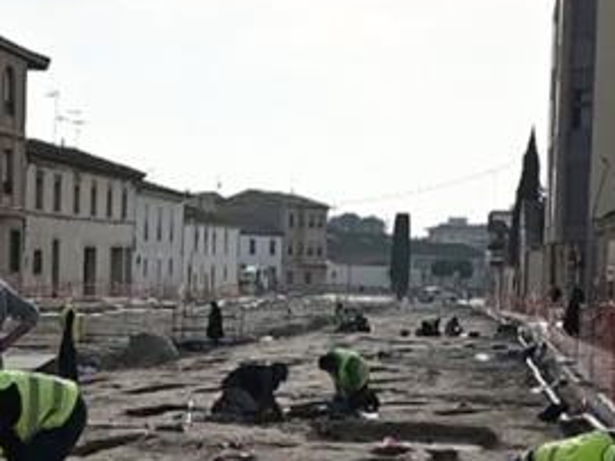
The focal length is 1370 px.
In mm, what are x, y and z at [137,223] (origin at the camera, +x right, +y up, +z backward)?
(-9207, 363, -73724)

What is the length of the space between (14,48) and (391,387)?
35.5 meters

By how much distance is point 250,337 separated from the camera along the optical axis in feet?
116

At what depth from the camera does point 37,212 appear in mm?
58468

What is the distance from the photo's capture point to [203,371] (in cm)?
2309

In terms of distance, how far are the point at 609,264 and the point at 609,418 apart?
898 inches

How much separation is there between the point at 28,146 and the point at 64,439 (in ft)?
166

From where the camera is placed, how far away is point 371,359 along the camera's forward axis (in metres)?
26.8

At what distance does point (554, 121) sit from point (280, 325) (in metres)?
20.1

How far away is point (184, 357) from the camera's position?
27012mm

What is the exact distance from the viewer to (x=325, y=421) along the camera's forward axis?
49.0ft

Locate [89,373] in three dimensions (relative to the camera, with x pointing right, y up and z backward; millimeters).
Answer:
(-3439, -2253, -21386)

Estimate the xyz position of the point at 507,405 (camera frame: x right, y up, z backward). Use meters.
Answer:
(2.57, -2.27, -18.01)

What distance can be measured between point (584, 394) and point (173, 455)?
618cm

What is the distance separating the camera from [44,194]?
5940cm

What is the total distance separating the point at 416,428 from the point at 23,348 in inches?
398

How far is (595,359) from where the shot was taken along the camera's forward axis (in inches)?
852

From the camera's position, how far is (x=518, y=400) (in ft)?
61.3
